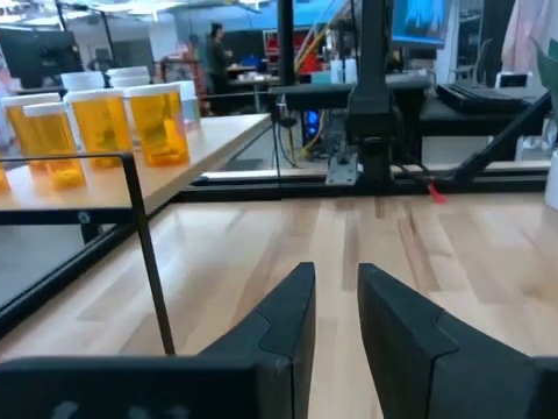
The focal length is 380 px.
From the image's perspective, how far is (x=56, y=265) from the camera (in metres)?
0.466

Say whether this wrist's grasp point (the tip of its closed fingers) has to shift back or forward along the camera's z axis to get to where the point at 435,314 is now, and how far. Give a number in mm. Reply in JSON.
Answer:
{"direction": "back", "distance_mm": 38}

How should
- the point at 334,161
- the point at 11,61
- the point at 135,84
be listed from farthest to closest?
the point at 11,61
the point at 334,161
the point at 135,84

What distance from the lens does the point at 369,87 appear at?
0.582 meters

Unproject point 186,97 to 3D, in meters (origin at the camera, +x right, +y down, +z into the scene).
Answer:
(-0.125, -0.153, 0.524)

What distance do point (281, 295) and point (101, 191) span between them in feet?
0.785

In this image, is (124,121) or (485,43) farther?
(485,43)

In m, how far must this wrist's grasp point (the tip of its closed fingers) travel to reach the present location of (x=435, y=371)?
0.054

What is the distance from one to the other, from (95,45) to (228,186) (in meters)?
4.255

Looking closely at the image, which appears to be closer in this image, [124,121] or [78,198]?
[78,198]

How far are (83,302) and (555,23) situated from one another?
4.224 meters

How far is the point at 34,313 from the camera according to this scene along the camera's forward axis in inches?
15.93

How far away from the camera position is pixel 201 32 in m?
4.399

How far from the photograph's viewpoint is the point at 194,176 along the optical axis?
33.2 cm

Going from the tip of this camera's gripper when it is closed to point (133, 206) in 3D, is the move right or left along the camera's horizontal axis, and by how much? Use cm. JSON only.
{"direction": "left", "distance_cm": 10.7}

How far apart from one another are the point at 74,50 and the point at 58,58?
0.535 feet

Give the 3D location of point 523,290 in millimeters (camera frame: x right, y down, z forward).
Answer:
(239, 79, 349)

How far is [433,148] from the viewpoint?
0.986 m

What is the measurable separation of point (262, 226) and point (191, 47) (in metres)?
4.350

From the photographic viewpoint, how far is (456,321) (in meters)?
0.068

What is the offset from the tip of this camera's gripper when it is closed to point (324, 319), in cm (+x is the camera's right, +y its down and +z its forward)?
(2.6, 8.2, 23.8)

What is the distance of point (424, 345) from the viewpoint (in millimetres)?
59

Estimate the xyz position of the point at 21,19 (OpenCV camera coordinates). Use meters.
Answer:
(-2.516, -1.864, 3.844)

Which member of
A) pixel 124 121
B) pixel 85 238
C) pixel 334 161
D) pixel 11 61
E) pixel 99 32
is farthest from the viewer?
pixel 99 32

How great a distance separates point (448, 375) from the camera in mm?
52

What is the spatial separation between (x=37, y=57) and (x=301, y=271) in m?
4.347

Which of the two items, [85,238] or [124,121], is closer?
[124,121]
